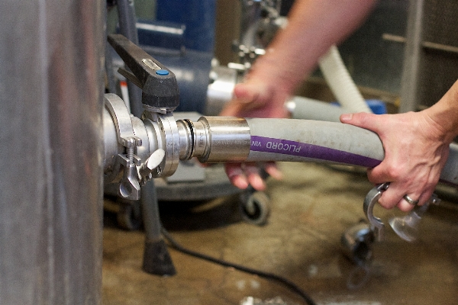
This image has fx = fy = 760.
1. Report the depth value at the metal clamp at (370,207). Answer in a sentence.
In this image, the depth of the metal clamp at (370,207) is roughly 105.8 centimeters.
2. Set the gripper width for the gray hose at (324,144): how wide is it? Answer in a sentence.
The real width of the gray hose at (324,144) is roughly 5.0 centimeters.
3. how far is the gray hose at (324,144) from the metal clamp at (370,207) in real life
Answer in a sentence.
The Euclidean distance from the metal clamp at (370,207) to the gray hose at (324,144) measures 13.2 centimeters.
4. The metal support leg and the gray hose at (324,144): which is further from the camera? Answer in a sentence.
Ranking the metal support leg and the gray hose at (324,144) by depth, the farther comes out as the metal support leg.
